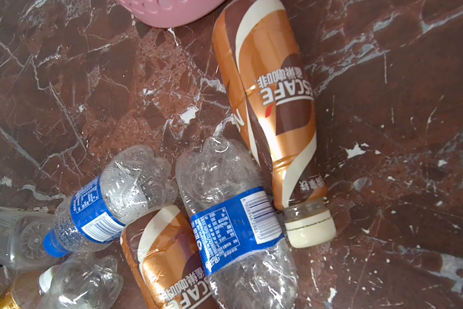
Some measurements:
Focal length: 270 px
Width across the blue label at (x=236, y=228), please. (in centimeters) about 4cm
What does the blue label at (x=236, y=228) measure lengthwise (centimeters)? about 6cm
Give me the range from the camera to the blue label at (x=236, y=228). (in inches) about 7in
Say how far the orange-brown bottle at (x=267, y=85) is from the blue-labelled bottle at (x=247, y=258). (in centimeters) about 11cm
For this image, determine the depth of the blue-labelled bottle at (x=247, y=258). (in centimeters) about 19cm
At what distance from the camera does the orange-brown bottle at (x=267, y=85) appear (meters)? about 0.17m
